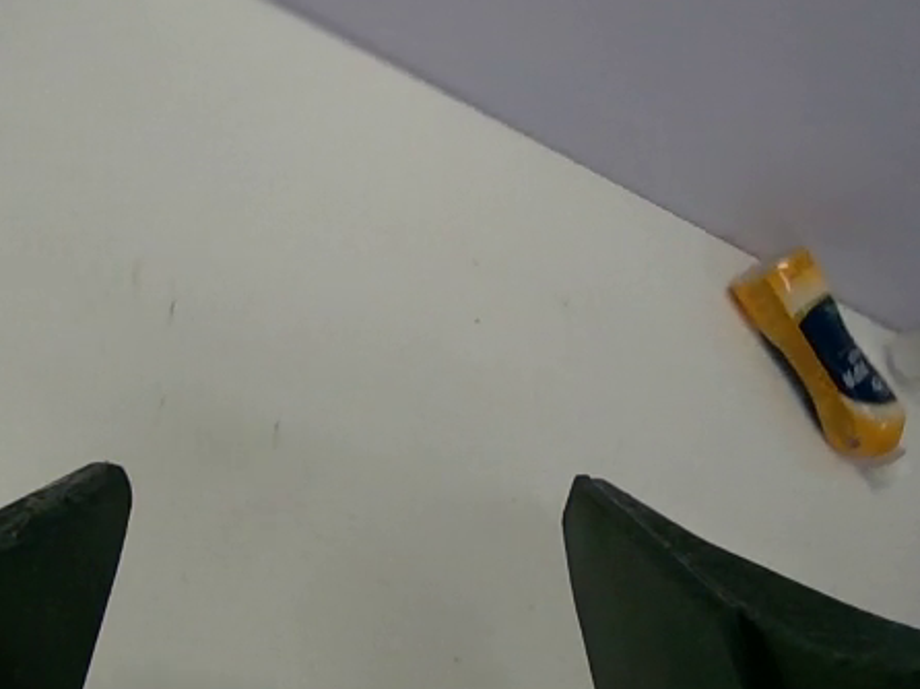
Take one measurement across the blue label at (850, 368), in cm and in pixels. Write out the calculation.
Actual size ~ 9.5 cm
Edge pixels: (811, 307), (874, 404)
Size in the image = sqrt((874 - 811)**2 + (404 - 307)**2) = 116 px
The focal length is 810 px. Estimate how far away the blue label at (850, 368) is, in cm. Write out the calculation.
Distance = focal length * actual size / size in the image = 810 * 9.5 / 116 = 66.3 cm
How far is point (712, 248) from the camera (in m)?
0.720
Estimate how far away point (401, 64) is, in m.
0.601
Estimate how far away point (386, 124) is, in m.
0.574
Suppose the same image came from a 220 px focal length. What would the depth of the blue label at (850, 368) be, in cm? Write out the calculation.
Distance = focal length * actual size / size in the image = 220 * 9.5 / 116 = 18.0 cm
